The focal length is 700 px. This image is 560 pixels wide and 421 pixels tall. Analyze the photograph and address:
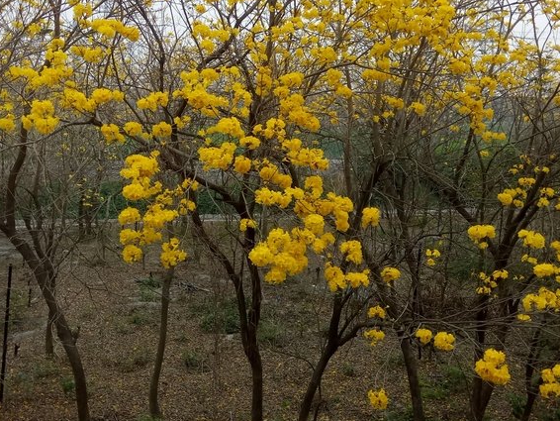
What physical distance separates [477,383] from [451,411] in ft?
6.96

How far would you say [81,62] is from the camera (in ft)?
23.6

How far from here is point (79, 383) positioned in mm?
7116

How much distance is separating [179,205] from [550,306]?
8.75 ft

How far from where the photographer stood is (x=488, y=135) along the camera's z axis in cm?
655

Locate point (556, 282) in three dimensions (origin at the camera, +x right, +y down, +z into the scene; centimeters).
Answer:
(248, 64, 627)

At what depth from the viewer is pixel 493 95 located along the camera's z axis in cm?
705

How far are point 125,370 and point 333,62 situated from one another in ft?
20.1

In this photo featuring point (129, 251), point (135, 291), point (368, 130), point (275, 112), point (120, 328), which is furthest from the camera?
point (135, 291)

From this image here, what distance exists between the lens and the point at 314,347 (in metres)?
10.8

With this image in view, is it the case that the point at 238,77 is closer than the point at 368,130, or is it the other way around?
the point at 238,77

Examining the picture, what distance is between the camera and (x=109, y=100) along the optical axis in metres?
4.78

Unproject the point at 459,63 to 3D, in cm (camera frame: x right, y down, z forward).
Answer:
(136, -111, 520)

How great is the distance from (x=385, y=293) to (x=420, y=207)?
2553mm

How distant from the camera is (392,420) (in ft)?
27.7

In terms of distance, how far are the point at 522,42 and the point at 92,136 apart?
5.45m

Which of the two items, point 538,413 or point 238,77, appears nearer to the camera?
point 238,77

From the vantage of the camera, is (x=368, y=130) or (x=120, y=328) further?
(x=120, y=328)

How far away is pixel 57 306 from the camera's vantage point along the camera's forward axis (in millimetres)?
6228

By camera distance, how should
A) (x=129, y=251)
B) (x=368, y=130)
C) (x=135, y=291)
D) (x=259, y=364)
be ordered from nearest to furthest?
1. (x=129, y=251)
2. (x=259, y=364)
3. (x=368, y=130)
4. (x=135, y=291)

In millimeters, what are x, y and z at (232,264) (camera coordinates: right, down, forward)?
(-429, 483, 6303)

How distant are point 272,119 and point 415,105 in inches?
58.4

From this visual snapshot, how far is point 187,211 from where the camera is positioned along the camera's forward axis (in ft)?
14.6
